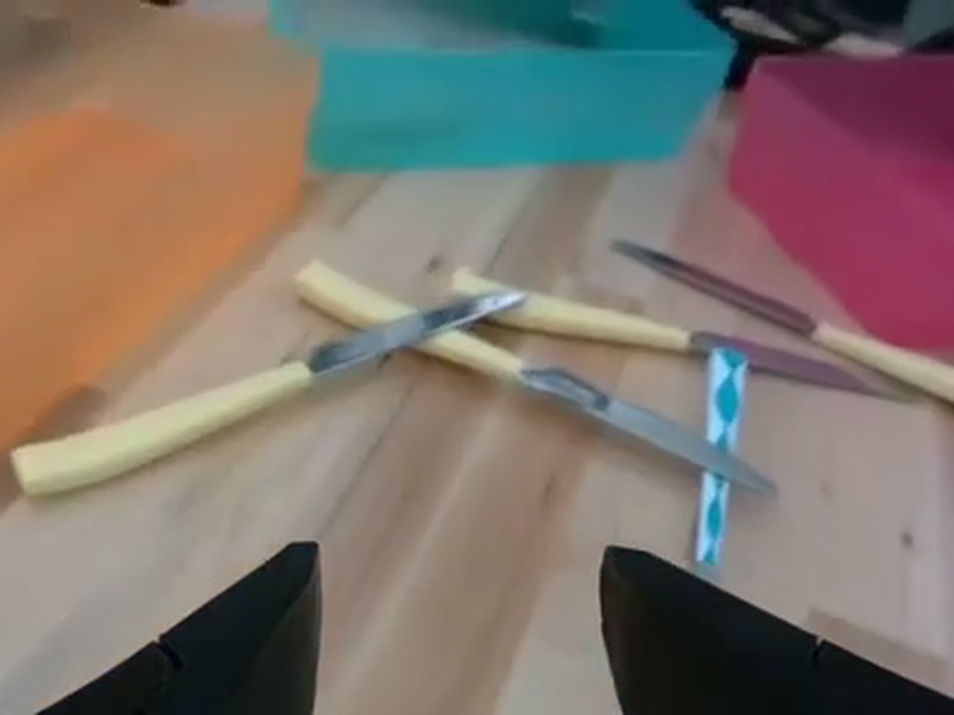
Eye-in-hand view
Tell me if the fingertips are on the left or right side of the teal-and-white patterned handle located at (728, 363) as seen in the image.
Answer:
left
Would the blade located at (636, 421) have to move left to line up with the gripper?
Answer:
yes
Moving the teal-and-white patterned handle located at (728, 363) horizontally to reach the knife located at (68, 462): right or left?
Answer:
left
Would advancing the gripper 6.9 centimetres along its pointing direction leave the fingertips short of the point level with the knife located at (68, 462)?
Answer:
yes
Would the gripper's fingertips be past the teal-and-white patterned handle located at (728, 363) after a 50 centimetres push forward?
Answer:
yes
